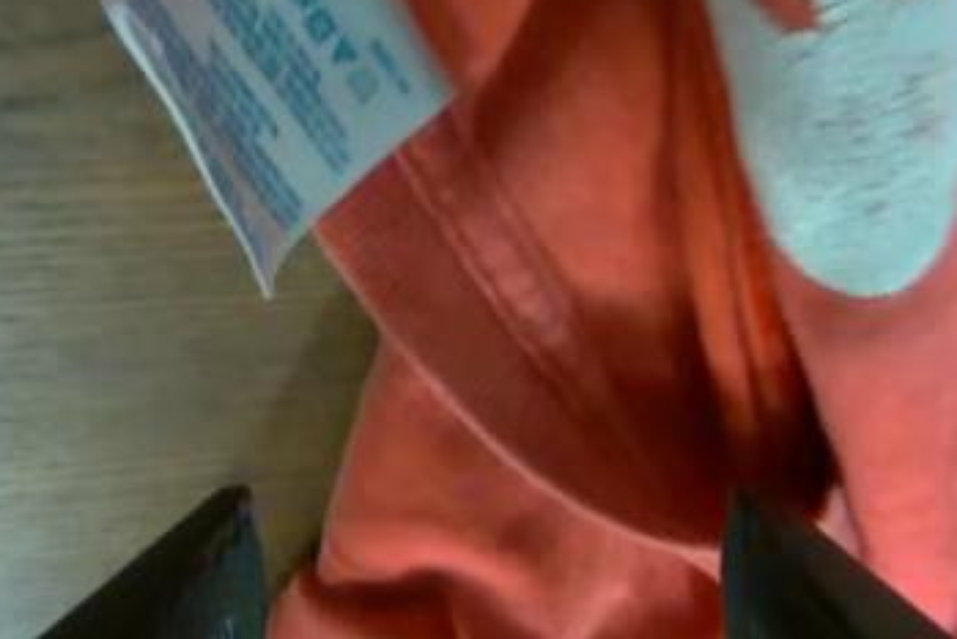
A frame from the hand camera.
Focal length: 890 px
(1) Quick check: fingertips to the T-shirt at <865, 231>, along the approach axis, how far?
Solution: 2.1 cm
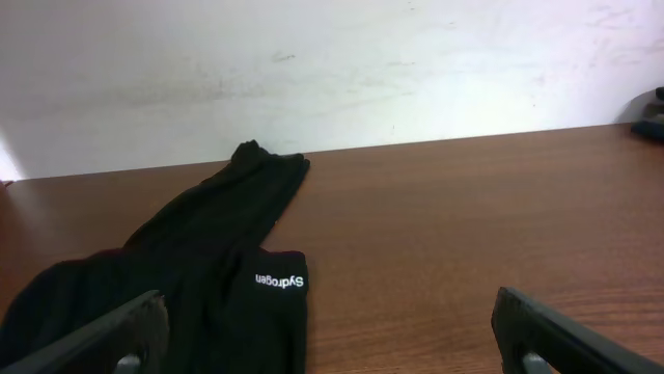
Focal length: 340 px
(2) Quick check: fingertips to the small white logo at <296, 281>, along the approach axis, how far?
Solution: 17.8 cm
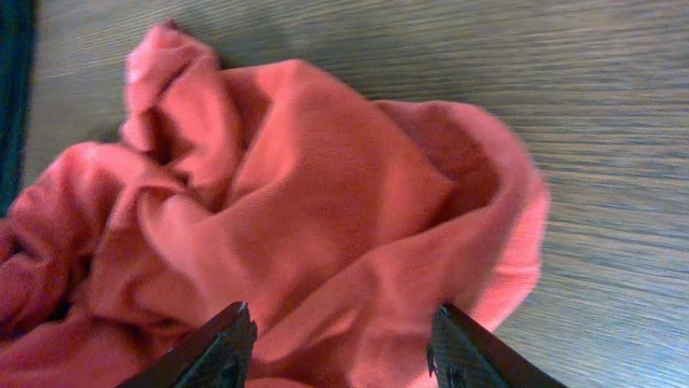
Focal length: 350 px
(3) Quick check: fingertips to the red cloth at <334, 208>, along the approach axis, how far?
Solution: 3.9 cm
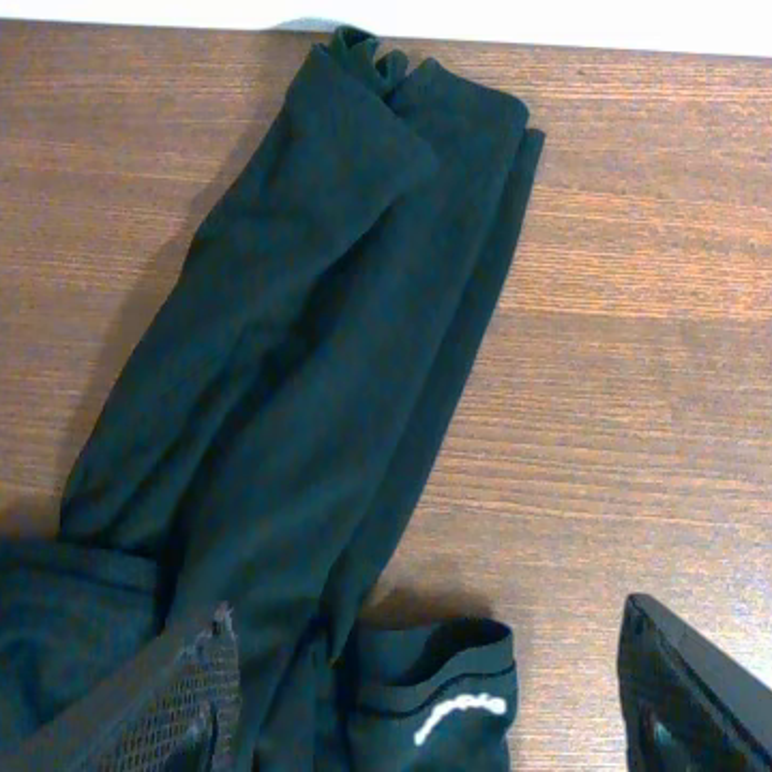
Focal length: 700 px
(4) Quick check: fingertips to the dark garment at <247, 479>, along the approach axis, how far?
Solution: 20.4 cm
